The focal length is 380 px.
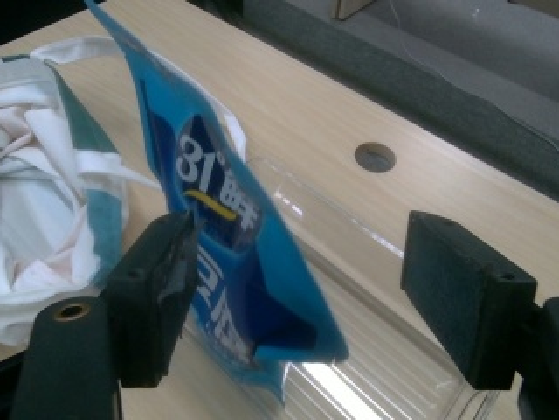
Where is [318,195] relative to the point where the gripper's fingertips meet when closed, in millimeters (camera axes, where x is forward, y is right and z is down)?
(319, 40, -25)

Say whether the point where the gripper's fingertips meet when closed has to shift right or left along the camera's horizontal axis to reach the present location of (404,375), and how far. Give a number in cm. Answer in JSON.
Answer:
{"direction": "right", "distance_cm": 10.3}

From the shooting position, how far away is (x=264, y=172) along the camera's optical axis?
1.461 feet

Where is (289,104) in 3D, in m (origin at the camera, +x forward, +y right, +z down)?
(0.515, 0.012, -0.143)

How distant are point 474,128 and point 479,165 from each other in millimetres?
1108

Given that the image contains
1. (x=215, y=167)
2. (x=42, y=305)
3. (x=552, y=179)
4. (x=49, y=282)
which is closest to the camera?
(x=215, y=167)

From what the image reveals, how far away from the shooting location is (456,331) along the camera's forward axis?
0.080 meters

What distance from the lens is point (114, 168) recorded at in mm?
325

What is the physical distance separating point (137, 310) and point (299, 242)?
0.334 metres

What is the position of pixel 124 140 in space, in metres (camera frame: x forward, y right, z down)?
(0.464, -0.193, -0.086)

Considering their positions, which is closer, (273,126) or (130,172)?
(130,172)

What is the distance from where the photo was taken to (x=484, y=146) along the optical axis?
1.391 metres

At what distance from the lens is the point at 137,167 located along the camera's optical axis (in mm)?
441

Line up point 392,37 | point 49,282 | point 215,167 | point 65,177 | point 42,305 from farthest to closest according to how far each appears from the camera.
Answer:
point 392,37 → point 65,177 → point 49,282 → point 42,305 → point 215,167

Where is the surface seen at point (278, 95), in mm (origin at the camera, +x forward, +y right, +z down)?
(523, -2, -157)

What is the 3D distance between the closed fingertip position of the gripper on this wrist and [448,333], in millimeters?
47

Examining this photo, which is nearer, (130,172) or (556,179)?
(130,172)

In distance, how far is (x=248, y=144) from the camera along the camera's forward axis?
468mm

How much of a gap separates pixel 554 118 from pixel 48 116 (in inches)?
68.12

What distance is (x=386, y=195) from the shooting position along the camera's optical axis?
1.436ft

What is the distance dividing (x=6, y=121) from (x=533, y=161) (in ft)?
5.043

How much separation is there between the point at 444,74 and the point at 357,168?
139.9 centimetres

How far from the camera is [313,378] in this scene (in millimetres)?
324

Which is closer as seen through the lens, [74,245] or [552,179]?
[74,245]

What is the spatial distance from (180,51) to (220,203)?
47.9 centimetres

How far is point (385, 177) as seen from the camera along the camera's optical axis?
1.485 feet

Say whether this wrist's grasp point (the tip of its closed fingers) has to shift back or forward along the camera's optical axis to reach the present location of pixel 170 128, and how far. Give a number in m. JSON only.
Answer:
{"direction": "forward", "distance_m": 0.065}
